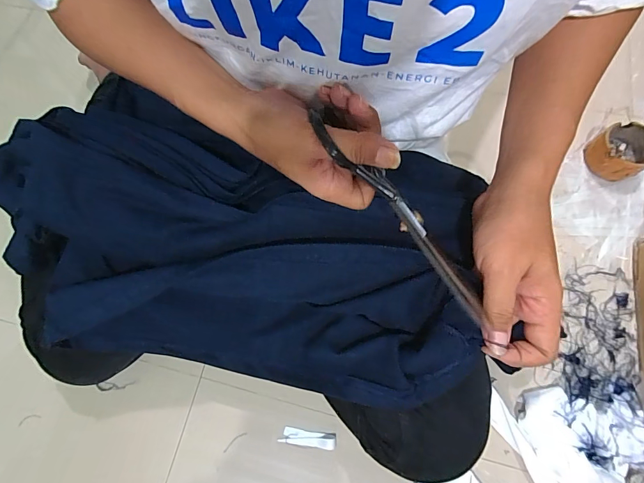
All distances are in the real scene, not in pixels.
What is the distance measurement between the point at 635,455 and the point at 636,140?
0.467 metres

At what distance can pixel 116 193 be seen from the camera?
1.083 ft

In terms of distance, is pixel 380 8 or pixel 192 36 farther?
pixel 192 36

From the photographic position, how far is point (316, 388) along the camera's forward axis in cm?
41.7

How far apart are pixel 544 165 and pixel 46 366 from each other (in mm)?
551

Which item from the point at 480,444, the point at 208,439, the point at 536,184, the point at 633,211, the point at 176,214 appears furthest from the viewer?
the point at 633,211

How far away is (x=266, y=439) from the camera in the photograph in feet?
1.609

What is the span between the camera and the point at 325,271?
355 millimetres

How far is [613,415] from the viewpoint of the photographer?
492mm

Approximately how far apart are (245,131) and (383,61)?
0.118 meters

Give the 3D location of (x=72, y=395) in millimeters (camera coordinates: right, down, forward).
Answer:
(-349, 215, 488)

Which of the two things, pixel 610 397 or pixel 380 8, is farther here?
pixel 610 397

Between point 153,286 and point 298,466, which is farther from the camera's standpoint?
point 298,466

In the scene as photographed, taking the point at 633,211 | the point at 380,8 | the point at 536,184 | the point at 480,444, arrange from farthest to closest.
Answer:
the point at 633,211 → the point at 480,444 → the point at 536,184 → the point at 380,8

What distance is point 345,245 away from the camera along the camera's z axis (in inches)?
13.30

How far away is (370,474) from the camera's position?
47.8cm

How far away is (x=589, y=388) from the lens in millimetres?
511

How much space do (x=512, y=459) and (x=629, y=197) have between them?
447 millimetres

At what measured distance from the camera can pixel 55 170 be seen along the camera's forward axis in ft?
1.066

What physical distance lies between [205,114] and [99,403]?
444 millimetres

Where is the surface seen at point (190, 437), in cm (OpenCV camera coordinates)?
(-18.1, 26.7, 48.5)

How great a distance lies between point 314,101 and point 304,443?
0.429m

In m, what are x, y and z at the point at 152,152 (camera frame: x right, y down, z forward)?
(-0.171, -0.089, 0.350)
